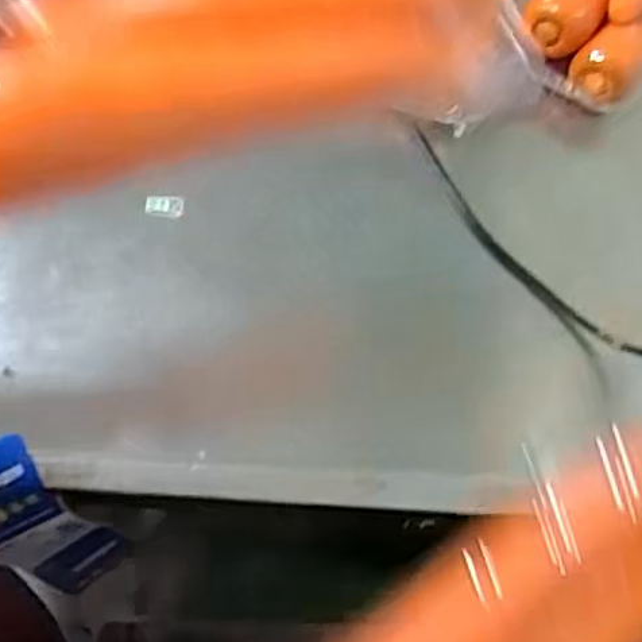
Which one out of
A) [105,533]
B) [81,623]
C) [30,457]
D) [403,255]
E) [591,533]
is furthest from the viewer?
[81,623]

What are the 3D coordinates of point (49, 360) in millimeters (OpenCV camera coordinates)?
(-176, 25, 496)

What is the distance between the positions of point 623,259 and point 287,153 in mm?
236

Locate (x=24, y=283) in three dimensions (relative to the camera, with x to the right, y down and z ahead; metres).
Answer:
(-0.197, -0.025, 0.511)

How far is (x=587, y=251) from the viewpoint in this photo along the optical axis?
560 millimetres

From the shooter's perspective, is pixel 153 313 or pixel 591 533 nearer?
pixel 591 533

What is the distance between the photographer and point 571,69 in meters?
0.556

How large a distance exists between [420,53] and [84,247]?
29.6 cm

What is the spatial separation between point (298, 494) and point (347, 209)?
7.82 inches

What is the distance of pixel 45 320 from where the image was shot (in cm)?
50.6

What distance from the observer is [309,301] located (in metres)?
0.524

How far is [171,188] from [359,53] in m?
0.261

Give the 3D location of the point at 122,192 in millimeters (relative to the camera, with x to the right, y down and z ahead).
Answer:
(-136, -87, 534)

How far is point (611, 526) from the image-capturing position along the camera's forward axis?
257 millimetres

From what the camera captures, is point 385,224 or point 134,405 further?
point 385,224

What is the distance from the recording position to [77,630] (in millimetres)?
1055

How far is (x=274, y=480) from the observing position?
449 millimetres

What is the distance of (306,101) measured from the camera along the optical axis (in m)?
0.304

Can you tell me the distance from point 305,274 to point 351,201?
0.059 metres

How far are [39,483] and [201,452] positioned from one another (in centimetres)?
9.5

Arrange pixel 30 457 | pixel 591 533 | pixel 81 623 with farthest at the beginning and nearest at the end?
pixel 81 623 > pixel 30 457 > pixel 591 533

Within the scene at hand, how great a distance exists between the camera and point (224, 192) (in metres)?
0.544
